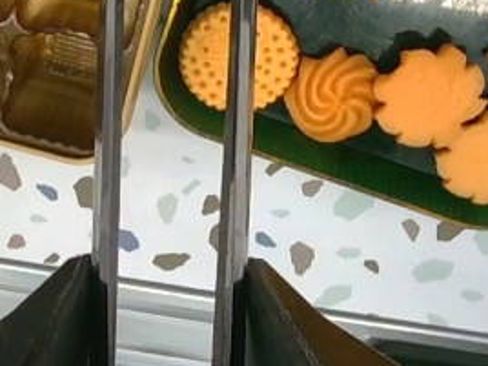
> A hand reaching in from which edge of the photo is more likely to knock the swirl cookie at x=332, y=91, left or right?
right
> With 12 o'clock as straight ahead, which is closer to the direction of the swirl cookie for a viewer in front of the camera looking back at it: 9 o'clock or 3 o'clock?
9 o'clock
